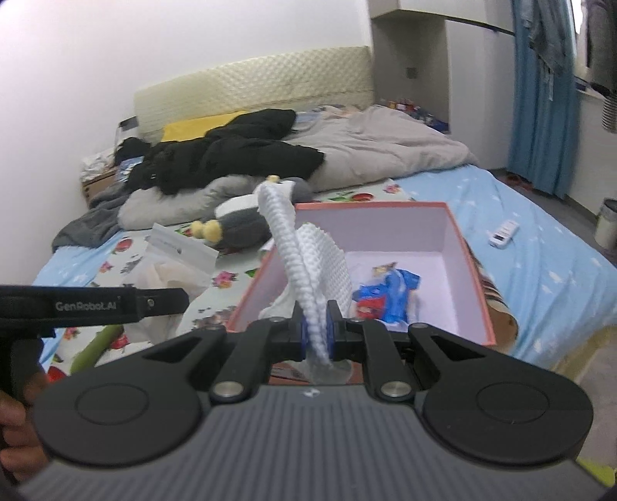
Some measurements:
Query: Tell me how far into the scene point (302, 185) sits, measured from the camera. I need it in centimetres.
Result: Maybe 73.2cm.
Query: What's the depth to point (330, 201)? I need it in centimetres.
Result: Maybe 83.1cm.
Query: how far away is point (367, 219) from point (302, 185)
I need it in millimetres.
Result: That's roughly 236mm.
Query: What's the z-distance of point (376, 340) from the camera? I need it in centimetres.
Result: The camera is 8.3cm from point (376, 340).
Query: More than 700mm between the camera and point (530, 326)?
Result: No.
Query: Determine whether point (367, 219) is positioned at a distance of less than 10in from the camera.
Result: No.
